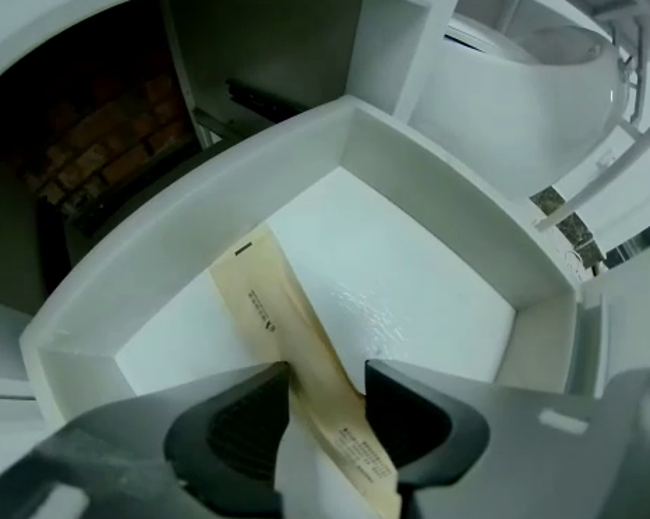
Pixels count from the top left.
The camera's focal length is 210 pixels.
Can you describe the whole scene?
A wide-angle view looks down into a white drawer that holds only a long tan packet with dark printing, with the gripper's black-tipped jaws at the bottom edge. Beyond the drawer are a dark area with reddish-brown brickwork at the upper left and a rounded white object at the upper right.

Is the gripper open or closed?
Partly open

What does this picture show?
A gripper's two dark jaws are positioned over a flat tan packet in an open white drawer.

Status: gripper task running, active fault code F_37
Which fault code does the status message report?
The status message reports fault code F_37.

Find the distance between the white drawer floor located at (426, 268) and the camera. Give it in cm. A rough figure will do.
15

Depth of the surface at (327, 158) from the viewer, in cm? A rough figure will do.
15

